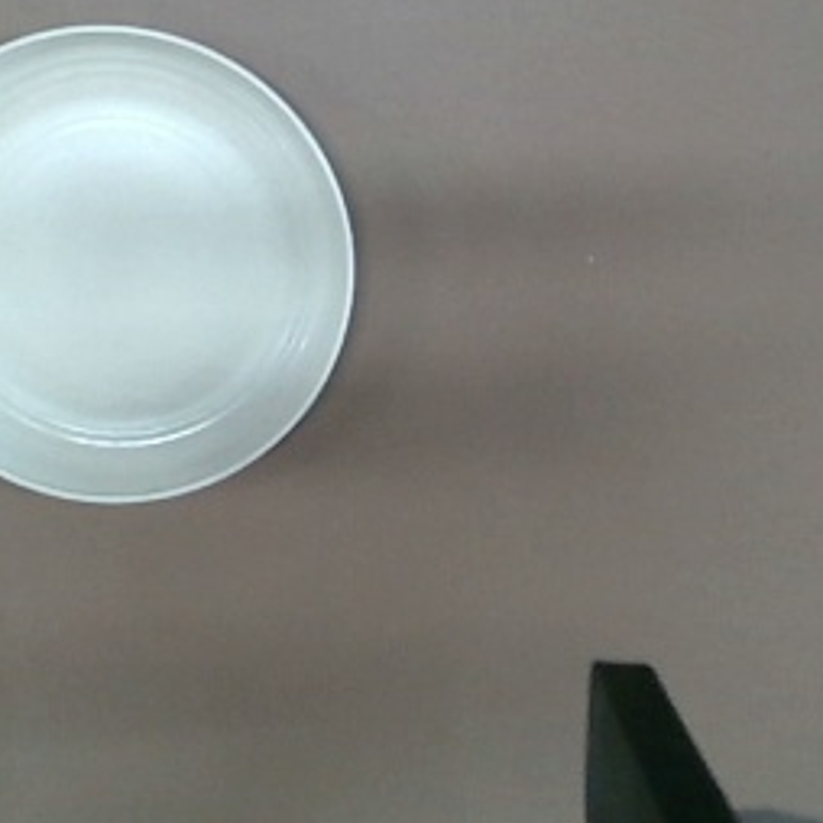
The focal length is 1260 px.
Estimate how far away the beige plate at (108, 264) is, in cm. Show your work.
Actual size ~ 19.8 cm
Edges: (108, 27), (108, 503)
Apparent size = 503 - 27 = 476 px
Depth = focal length * actual size / apparent size = 1260 * 19.8 / 476 = 52.4 cm
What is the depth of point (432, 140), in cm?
52.4
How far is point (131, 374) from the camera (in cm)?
53.5
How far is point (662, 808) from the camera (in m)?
0.116
